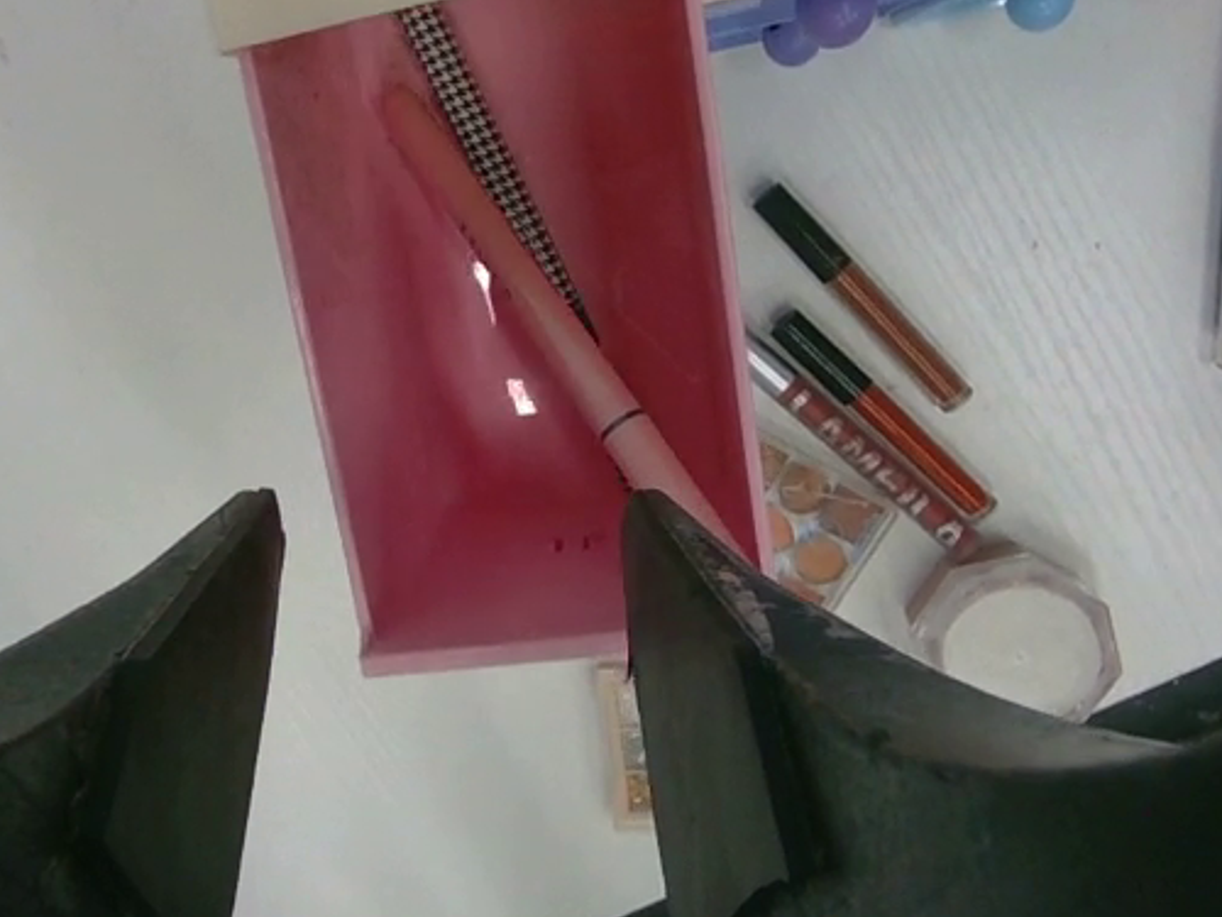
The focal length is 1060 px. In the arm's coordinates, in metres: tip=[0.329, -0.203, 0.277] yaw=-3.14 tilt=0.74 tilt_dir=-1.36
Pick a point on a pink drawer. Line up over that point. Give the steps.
Pink drawer: at (480, 495)
Going straight down, the gripper lands at: (534, 381)
Error right in the picture ≈ -0.012 m
Error up in the picture ≈ -0.026 m
Picture right, in the arm's axes = (cos(yaw), sin(yaw)) = (cos(-3.14), sin(-3.14)) = (-1.000, -0.002)
Picture up, in the arm's axes = (-sin(yaw), cos(yaw)) = (0.002, -1.000)
Move = error right × picture right + error up × picture up = -0.012 × (-1.000, -0.002) + (-0.026) × (0.002, -1.000) = (0.012, 0.026) m
Target = tip + move = (0.329, -0.203) + (0.012, 0.026) = (0.341, -0.177) m
Distance to move = √(0.012² + 0.026²) = 0.029 m
Lined up already (within 0.02 m)? 0.029 ≥ 0.02, so no
